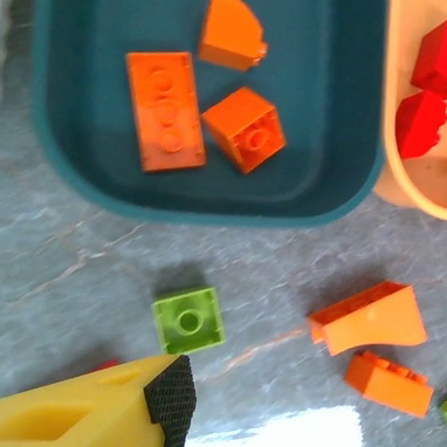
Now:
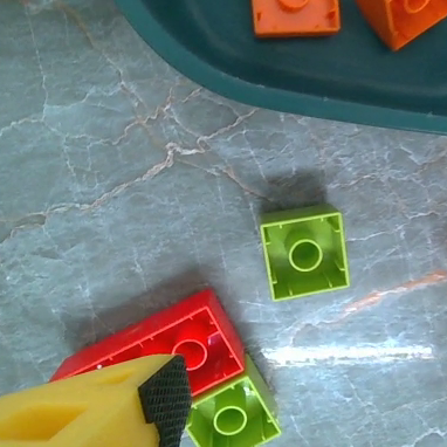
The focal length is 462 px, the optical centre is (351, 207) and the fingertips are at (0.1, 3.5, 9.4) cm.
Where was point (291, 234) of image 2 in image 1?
[178, 308]
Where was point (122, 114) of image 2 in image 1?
[43, 232]
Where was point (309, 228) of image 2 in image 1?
[191, 302]
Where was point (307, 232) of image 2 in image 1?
[190, 305]
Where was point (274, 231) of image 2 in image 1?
[164, 306]
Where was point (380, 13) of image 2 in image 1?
[231, 152]
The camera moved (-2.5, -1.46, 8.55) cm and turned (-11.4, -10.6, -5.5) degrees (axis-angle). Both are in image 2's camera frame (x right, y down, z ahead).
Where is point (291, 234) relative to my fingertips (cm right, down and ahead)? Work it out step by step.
Match in image 1: (178, 308)
Lens distortion: small
Without the rotation = (178, 308) rotated by (11.4, 10.6, 5.5) degrees = (269, 200)
Disparity in y = 200 − 234 = -34 px
Pixels from centre = 200 − 207 = -7 px
Depth = (focal length × move down − pixels from centre × move ahead) ÷ disparity = (462 × (-1.46) − (-7) × 8.55) ÷ (-34) = (-674.52 − (-59.85)) ÷ (-34) = -614.67 ÷ (-34) = 18.1 cm
Right of the camera = (x − centre x) × depth ÷ focal length = (291 − 351) × 18.1 ÷ 462 = -2.4 cm
Down from the camera = (y − centre y) × depth ÷ focal length = (234 − 207) × 18.1 ÷ 462 = 1.1 cm
From the fingertips = (right, down, depth) − fingertips = (-2.4, 1.1, 18.1) − (0.1, 3.5, 9.4) = (-2.5, -2.4, 8.7) cm
Is that point where the fingertips would close? no
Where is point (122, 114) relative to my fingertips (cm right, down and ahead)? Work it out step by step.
Match in image 1: (43, 232)
Lens distortion: small, but the shift is too small to rely on once the turn is undone
Depth by eye ≈ 17.6 cm
Right of the camera = (x − centre x) × depth ÷ focal length = (122 − 351) × 17.6 ÷ 462 = -8.7 cm
Down from the camera = (y − centre y) × depth ÷ focal length = (114 − 207) × 17.6 ÷ 462 = -3.5 cm
From the fingertips = (right, down, depth) − fingertips = (-8.7, -3.5, 17.6) − (0.1, 3.5, 9.4) = (-8.8, -7.0, 8.2) cm
Is that point where the fingertips would close? no
